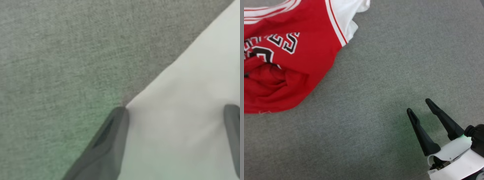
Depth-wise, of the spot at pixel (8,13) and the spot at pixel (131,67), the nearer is the spot at pixel (131,67).
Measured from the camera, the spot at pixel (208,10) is 0.114m away.
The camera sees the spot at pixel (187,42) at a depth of 0.117m.
